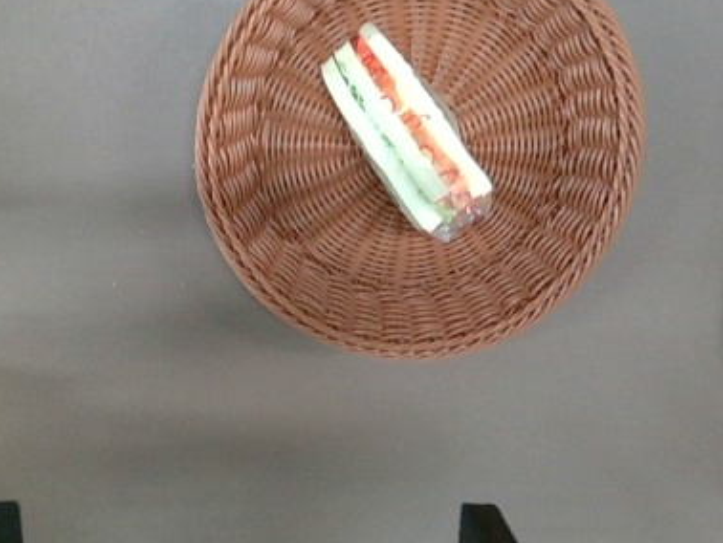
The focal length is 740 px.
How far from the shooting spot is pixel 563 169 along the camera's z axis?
0.544 metres

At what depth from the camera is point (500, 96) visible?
52.1 cm

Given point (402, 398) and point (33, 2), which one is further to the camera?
point (402, 398)

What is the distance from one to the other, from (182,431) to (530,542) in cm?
31.7

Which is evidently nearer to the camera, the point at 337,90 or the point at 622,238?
the point at 337,90

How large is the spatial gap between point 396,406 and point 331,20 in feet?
0.996

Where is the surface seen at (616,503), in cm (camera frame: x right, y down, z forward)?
(21.7, 19.9, 65.1)

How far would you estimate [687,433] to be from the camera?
0.635m

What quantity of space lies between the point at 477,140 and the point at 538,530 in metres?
0.348

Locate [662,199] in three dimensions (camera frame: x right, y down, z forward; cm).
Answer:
(22.4, -5.4, 57.4)

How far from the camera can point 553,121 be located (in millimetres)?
537

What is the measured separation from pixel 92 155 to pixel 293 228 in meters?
0.157

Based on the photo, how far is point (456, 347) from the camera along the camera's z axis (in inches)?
21.16

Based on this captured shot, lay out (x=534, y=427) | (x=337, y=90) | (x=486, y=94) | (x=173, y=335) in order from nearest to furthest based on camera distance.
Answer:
(x=337, y=90)
(x=486, y=94)
(x=173, y=335)
(x=534, y=427)

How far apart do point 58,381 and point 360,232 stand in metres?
0.272

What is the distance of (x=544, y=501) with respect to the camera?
64.5 cm

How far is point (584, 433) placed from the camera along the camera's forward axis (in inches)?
24.74

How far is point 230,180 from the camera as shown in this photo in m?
0.506

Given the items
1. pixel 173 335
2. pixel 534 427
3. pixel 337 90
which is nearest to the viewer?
pixel 337 90

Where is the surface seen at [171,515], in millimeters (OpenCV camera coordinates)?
(-164, 210, 625)

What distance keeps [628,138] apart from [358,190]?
18.3 centimetres

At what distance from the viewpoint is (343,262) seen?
55.7cm
